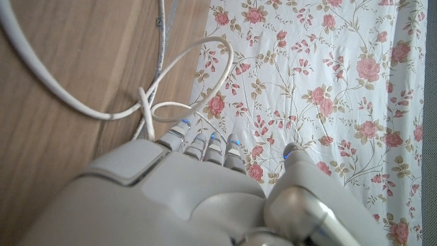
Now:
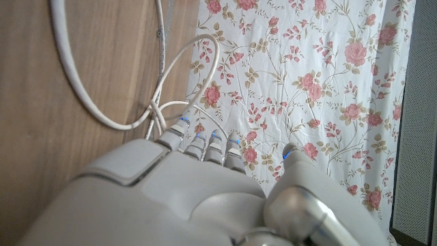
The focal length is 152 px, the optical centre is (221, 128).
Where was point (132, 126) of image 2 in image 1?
[111, 116]
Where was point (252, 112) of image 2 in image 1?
[259, 125]
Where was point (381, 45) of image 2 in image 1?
[394, 62]
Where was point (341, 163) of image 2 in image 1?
[358, 187]
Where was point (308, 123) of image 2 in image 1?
[320, 140]
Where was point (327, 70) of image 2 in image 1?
[338, 84]
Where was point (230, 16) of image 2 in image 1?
[237, 28]
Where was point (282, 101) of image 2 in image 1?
[291, 115]
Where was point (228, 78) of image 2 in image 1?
[233, 89]
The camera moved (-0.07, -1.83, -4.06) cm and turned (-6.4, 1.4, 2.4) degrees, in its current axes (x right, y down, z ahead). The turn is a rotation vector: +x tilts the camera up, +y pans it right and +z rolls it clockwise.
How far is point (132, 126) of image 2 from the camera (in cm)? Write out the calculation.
Match in image 1: (111, 116)
Lens distortion: small
Without the rotation = (111, 116) rotated by (6.4, -1.4, -2.4) degrees = (103, 103)
Parallax in x = 103 - 132 = -29 px
Pixels from centre = 103 - 221 = -118 px
Depth = (focal length * move right - pixels from centre * move ahead) / parallax = (152 * (-0.07) - (-118) * (-4.06)) / (-29) = (-10.64 - 479.08) / (-29) = -489.72 / (-29) = 16.9 cm
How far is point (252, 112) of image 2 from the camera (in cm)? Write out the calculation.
Match in image 1: (259, 125)
Lens distortion: small
Without the rotation = (259, 125) rotated by (6.4, -1.4, -2.4) degrees = (255, 106)
Parallax in y = 106 - 112 = -6 px, too small to triangulate
Depth ≈ 55.4 cm
